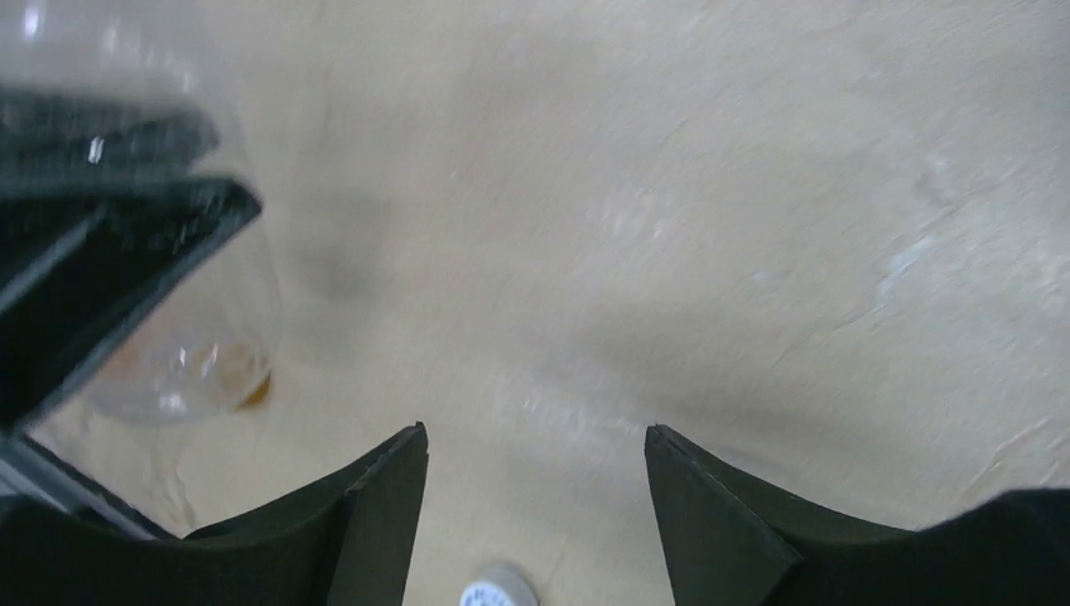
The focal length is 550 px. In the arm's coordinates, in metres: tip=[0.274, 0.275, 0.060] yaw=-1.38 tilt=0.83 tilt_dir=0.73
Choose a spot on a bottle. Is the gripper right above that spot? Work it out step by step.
Bottle: pixel (116, 110)
Where the gripper would land: (608, 405)
Error right in the image ≈ -0.080 m
Error up in the image ≈ 0.085 m
Image right, in the arm's axes = (cos(yaw), sin(yaw)) = (cos(-1.38), sin(-1.38)) = (0.190, -0.982)
Image up, in the arm's axes = (-sin(yaw), cos(yaw)) = (0.982, 0.190)
Move = error right · image right + error up · image up = -0.080 · (0.190, -0.982) + 0.085 · (0.982, 0.190) = (0.068, 0.095) m
Goal = tip + move = (0.274, 0.275) + (0.068, 0.095) = (0.342, 0.370) m
Length of the move = √(0.068² + 0.095²) = 0.117 m
Lined up (within 0.02 m)? 0.117 ≥ 0.02, so no
